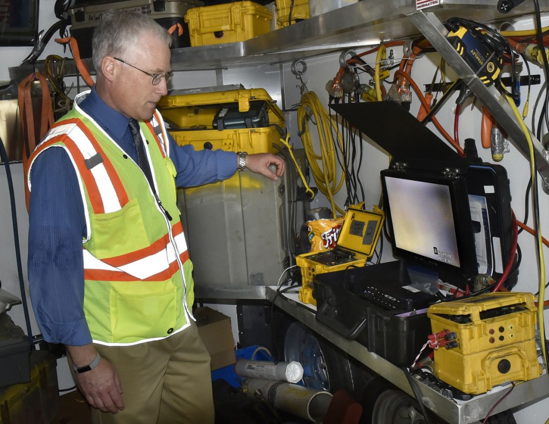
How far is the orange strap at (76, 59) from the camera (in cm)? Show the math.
Endpoints: (59, 38), (93, 85)
Actual size ≈ 26.2 cm
Apparent size = √((93 − 59)² + (85 − 38)²) = 58 px
Focal length ≈ 530 px
Depth = focal length × actual size ÷ apparent size = 530 × 26.2 ÷ 58 = 239.4 cm
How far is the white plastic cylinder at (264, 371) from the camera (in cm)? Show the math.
Endpoints: (235, 365), (303, 373)
Actual size ≈ 36.4 cm
Apparent size = √((303 − 235)² + (373 − 365)²) = 68 px
Depth = focal length × actual size ÷ apparent size = 530 × 36.4 ÷ 68 = 283.7 cm
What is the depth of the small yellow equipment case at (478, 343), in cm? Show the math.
Endpoints: (430, 343), (536, 343)
Actual size ≈ 29.3 cm
Apparent size = 536 − 430 = 106 px
Depth = focal length × actual size ÷ apparent size = 530 × 29.3 ÷ 106 = 146.5 cm
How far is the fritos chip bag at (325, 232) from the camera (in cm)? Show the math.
Endpoints: (307, 225), (342, 225)
Actual size ≈ 15.8 cm
Apparent size = 342 − 307 = 35 px
Depth = focal length × actual size ÷ apparent size = 530 × 15.8 ÷ 35 = 239.3 cm
